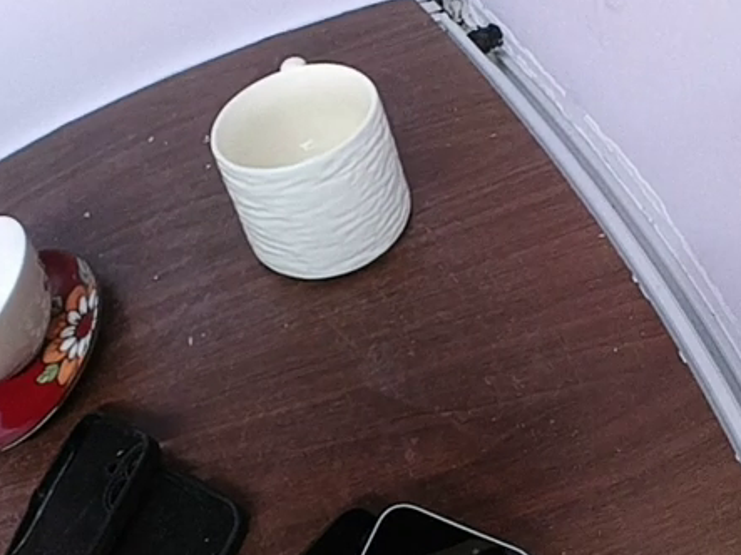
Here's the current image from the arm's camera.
- Assuming the camera doesn't move, which way should the black phone case near (86, 500) be pushed sideways so it sits in the horizontal centre of the image?
- Right.
- Left or right: which way does the black phone case near (86, 500) travel to reach the ribbed white mug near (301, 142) in this shot?
- Right.
- So the gripper opens to 20 cm. Is the ribbed white mug too wide for it? (Y/N)
- N.
- If the robot picked up the ribbed white mug, which way would it have to carry it in the image to reach the black phone case near (86, 500), down or up?
- Down.
